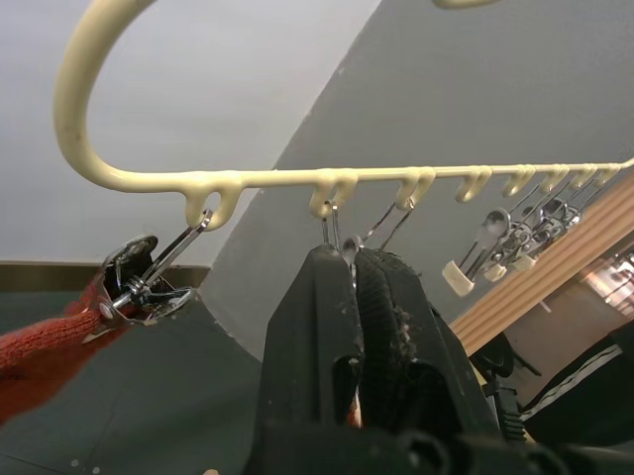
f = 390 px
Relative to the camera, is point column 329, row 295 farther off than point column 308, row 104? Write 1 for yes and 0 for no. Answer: 0
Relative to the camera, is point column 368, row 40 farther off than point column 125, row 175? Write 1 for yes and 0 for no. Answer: 1
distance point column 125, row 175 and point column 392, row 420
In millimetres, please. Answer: 77
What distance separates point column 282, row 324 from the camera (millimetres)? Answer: 71
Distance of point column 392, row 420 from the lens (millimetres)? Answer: 65
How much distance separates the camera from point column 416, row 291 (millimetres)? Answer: 76
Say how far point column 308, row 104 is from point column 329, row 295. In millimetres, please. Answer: 1006
